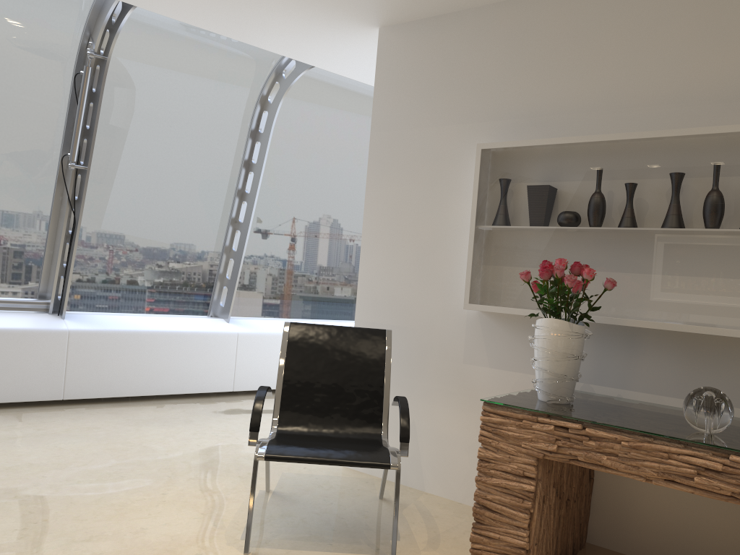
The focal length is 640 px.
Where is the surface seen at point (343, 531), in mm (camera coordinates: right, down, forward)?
(-128, 1237, 3120)

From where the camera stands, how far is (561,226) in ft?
10.6

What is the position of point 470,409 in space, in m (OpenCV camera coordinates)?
(0.57, 0.76, 3.68)

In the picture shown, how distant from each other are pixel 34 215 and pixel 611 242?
4.54 meters

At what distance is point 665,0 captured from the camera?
3.16 meters

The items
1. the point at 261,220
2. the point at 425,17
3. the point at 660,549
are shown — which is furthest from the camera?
the point at 261,220

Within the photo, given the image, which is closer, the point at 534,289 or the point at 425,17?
the point at 534,289

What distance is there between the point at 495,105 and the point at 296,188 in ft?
11.0

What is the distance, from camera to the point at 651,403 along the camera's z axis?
3064mm

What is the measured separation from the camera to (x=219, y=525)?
3.07 meters

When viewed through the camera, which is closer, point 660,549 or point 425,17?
point 660,549

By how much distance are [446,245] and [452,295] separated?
0.30 m

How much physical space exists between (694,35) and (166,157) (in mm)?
4352

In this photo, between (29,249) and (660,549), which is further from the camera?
(29,249)

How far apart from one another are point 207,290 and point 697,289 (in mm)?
4773

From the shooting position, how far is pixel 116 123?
5445 millimetres

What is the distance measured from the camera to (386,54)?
419 centimetres

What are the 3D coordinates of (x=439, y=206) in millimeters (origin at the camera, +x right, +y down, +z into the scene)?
(418, -431, 3882)

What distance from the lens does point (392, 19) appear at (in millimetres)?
4077

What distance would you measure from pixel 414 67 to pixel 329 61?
1.16 metres

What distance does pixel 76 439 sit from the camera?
4320mm

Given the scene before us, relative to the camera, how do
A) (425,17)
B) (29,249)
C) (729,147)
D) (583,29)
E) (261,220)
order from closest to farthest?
(729,147) → (583,29) → (425,17) → (29,249) → (261,220)

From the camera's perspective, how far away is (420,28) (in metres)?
4.03
